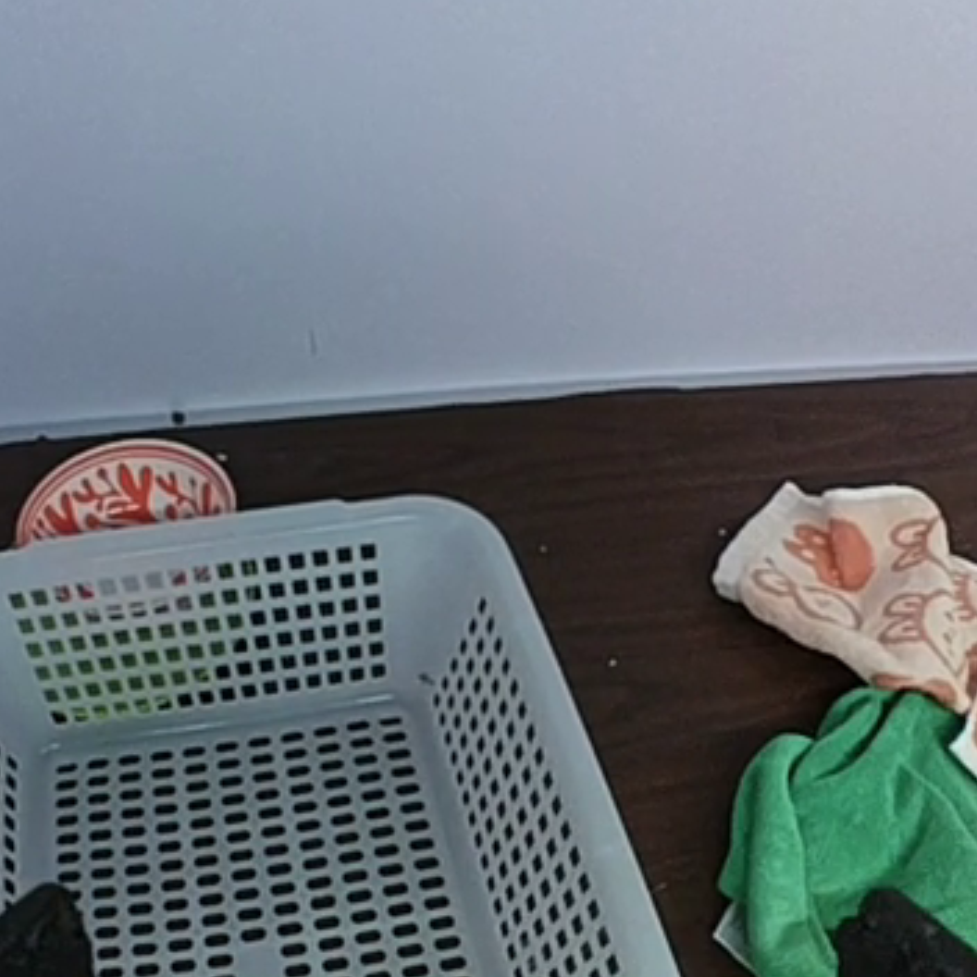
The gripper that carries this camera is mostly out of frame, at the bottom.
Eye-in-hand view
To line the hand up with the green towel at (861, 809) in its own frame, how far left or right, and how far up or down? Move 7.0 inches right and 8.0 inches down.
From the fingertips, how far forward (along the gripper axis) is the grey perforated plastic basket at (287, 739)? Approx. 10.8 inches.
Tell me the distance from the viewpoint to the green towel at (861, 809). It's roughly 14.6 inches from the lens.
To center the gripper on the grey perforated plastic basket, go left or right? Left.
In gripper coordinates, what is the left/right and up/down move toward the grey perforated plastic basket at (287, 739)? You'd move 3.3 inches left and 8.2 inches down.
